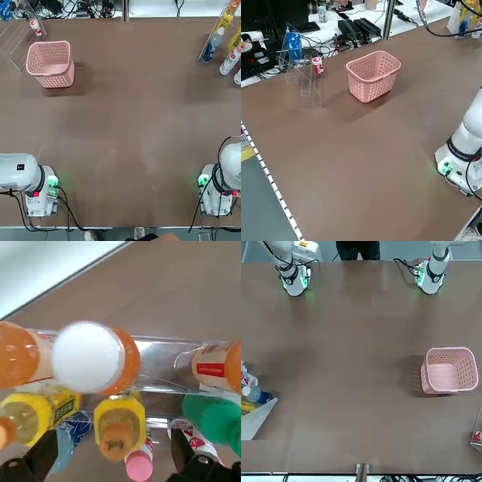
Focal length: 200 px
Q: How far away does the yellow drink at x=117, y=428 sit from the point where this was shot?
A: 0.174 m
